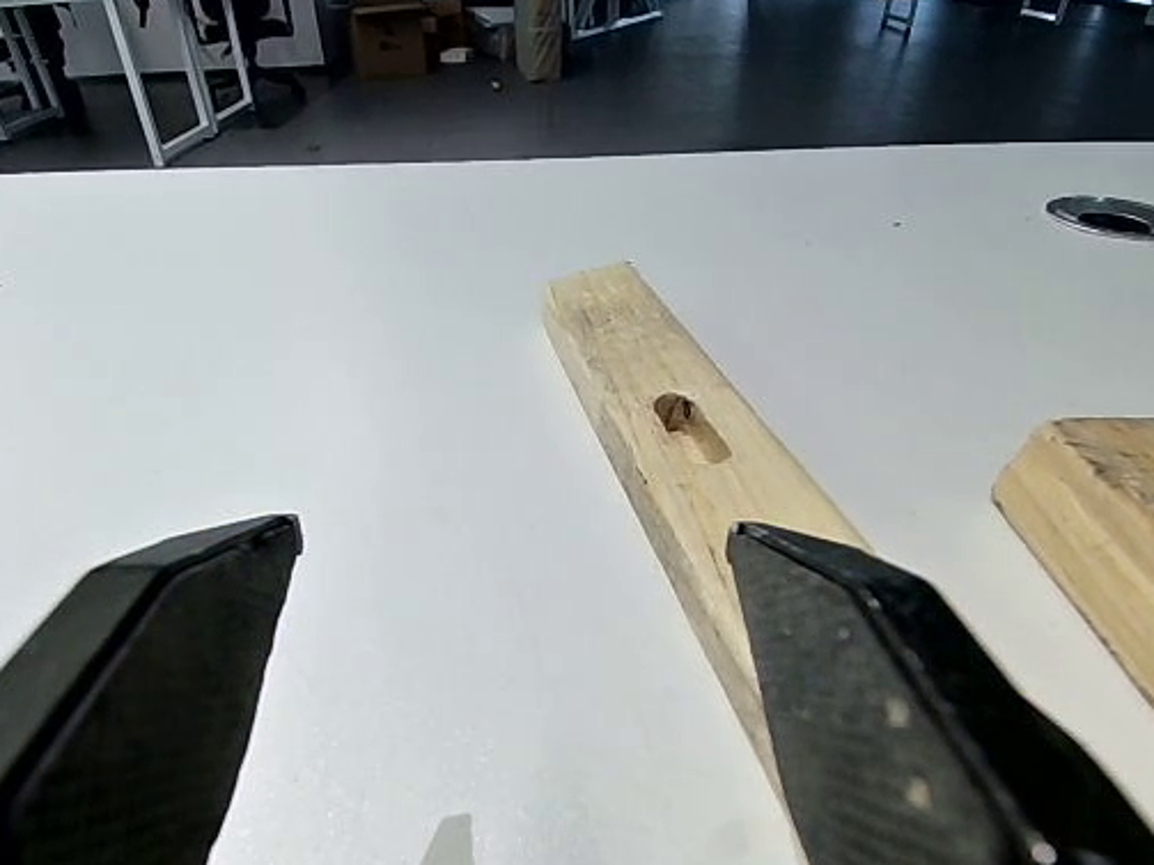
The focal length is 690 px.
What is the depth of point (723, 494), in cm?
16.2
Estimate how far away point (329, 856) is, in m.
0.123
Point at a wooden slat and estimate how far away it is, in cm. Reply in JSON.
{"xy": [696, 457], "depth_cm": 17.4}
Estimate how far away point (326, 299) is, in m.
0.293
